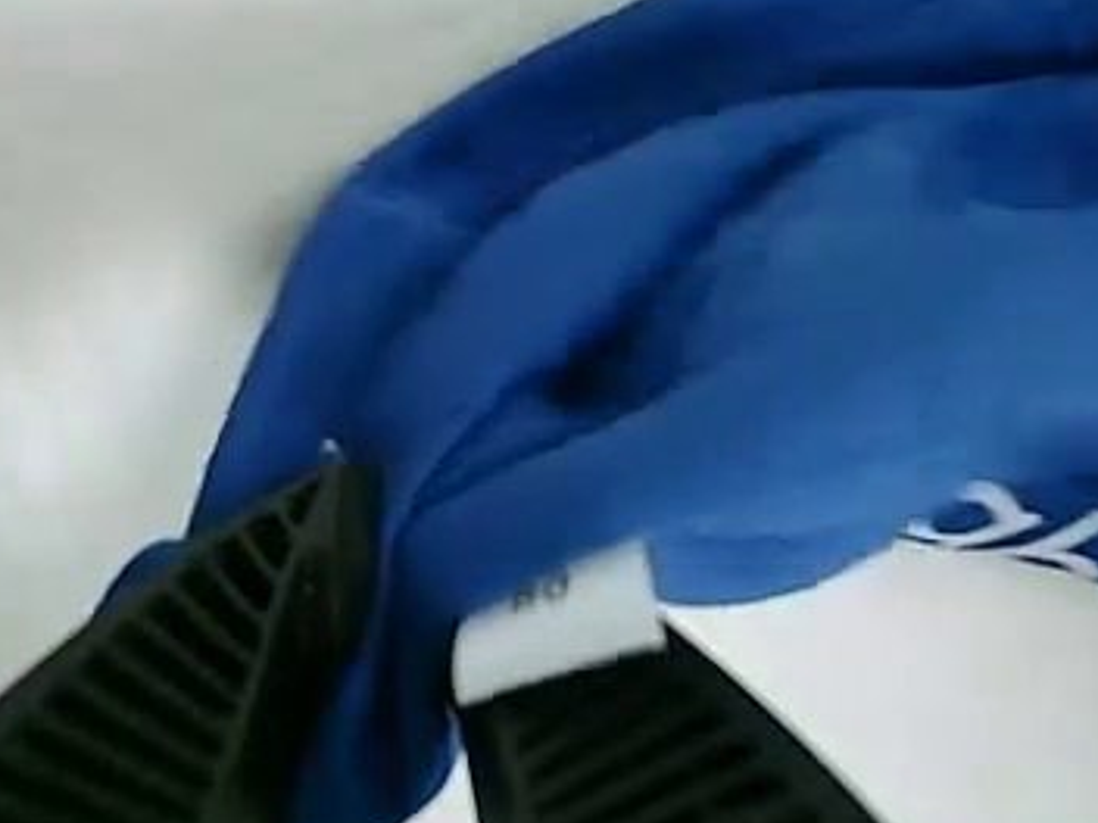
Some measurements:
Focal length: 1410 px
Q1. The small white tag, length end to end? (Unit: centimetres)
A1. I'd put the small white tag at 1.6 centimeters.

